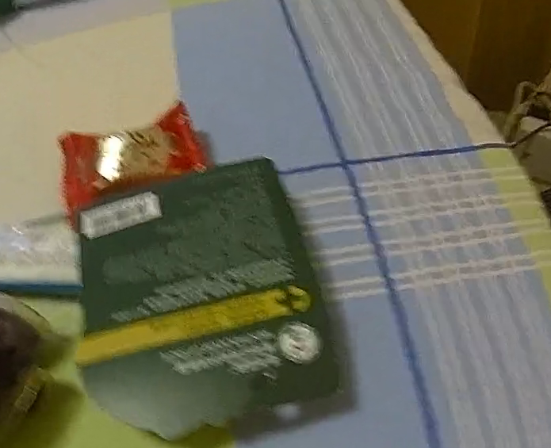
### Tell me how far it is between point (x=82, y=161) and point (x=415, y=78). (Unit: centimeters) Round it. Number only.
20

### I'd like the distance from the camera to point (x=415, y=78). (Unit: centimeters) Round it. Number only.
34

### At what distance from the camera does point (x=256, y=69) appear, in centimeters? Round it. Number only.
35

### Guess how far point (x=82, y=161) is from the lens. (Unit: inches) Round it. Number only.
11

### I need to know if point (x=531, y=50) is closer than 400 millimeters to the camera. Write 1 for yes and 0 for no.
0

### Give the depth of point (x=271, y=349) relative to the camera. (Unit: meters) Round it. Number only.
0.21

